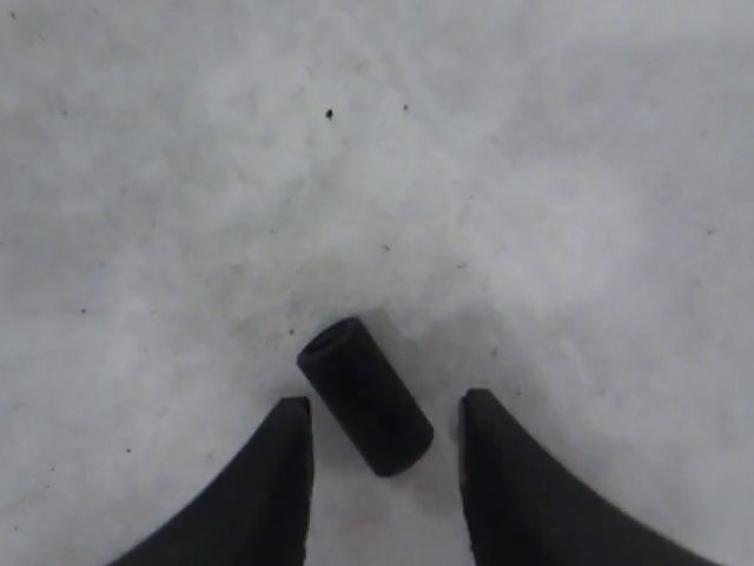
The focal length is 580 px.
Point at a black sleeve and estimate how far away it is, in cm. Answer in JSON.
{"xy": [366, 395], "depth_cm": 13.1}
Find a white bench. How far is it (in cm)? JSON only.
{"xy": [566, 177], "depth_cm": 13.5}
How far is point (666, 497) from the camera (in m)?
0.15
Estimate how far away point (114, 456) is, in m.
0.15
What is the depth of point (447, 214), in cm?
13.8
